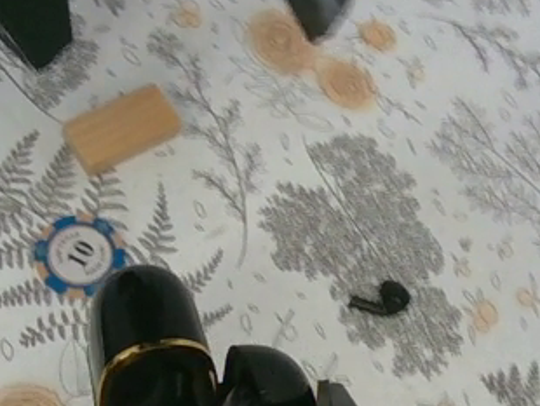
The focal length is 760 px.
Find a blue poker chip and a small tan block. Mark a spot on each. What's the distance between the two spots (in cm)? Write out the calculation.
Blue poker chip: at (81, 251), depth ≈ 34.1 cm
Small tan block: at (122, 128), depth ≈ 35.3 cm
Gap across the image ≈ 6.1 cm
Depth gap = 35.3 - 34.1 = 1.2 cm
Straight-line distance = √(gap across the image² + depth gap²) = √(6.1² + 1.2²) = 6.2 cm
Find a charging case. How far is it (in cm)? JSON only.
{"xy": [148, 368], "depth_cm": 13.5}
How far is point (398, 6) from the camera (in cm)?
42.9
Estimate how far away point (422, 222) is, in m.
0.392
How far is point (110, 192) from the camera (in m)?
0.355
